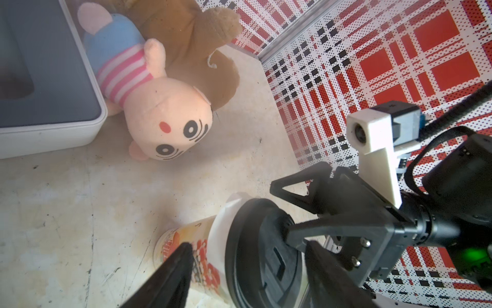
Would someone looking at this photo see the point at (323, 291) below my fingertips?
Yes

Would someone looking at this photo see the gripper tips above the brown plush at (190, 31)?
No

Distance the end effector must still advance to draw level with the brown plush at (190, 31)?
237 mm

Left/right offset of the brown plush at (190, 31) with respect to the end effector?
Left: 85 mm

